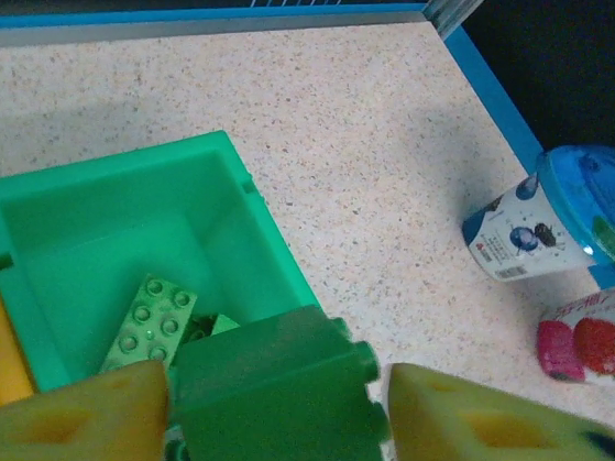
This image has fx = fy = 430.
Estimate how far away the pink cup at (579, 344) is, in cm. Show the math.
Actual size ≈ 6.4 cm
Edges: (579, 299), (579, 381)
Size in pixels = 381 − 299 = 82 px
Depth = focal length × actual size ÷ size in pixels = 430 × 6.4 ÷ 82 = 33.6 cm
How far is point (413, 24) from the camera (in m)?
0.486
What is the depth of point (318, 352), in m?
0.089
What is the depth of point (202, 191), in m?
0.246
